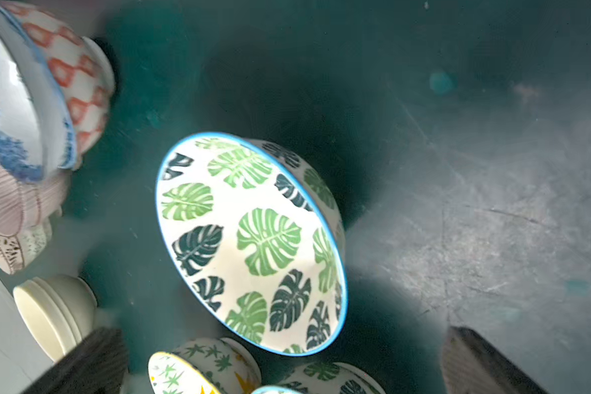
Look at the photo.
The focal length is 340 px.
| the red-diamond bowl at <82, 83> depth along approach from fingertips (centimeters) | 17.2 |
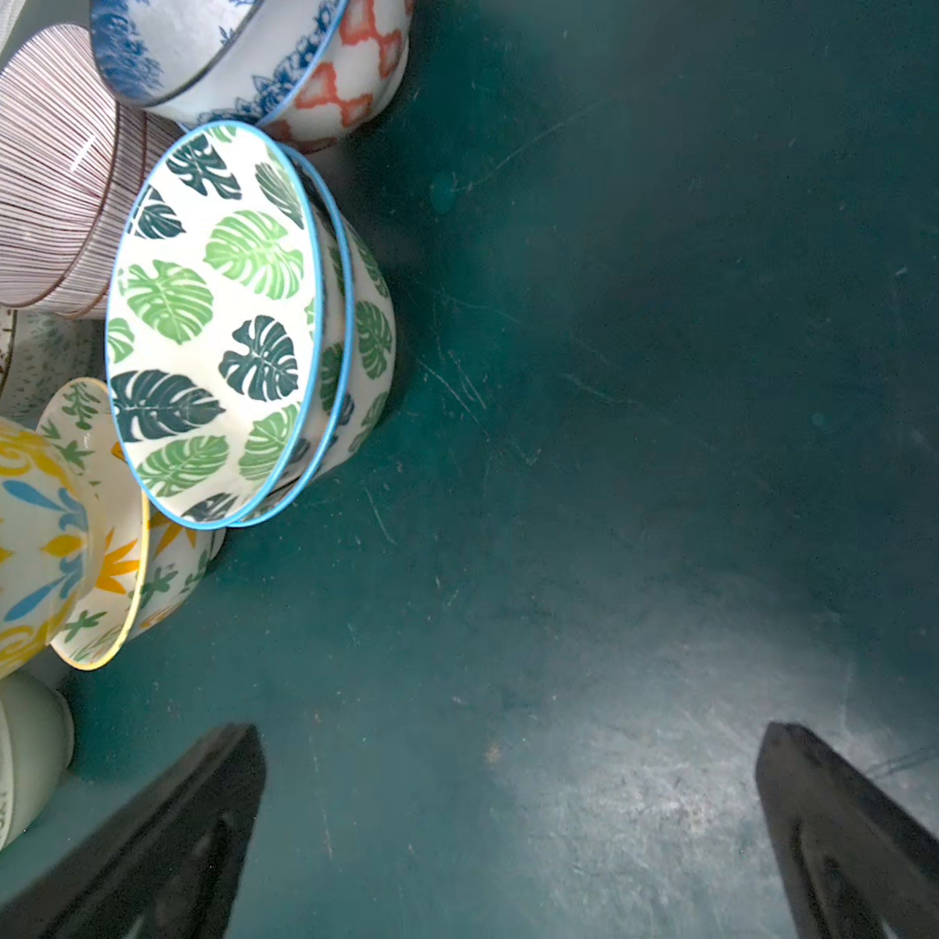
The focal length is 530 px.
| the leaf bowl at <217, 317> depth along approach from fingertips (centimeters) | 17.0 |
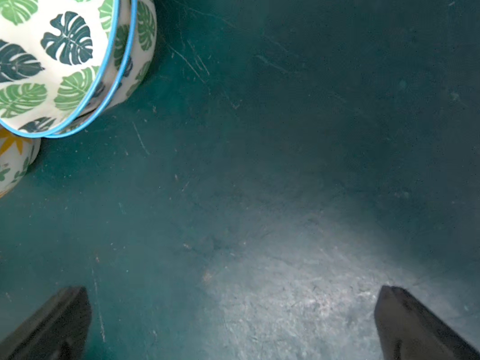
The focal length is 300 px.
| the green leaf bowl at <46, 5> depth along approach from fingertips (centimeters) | 16.4 |
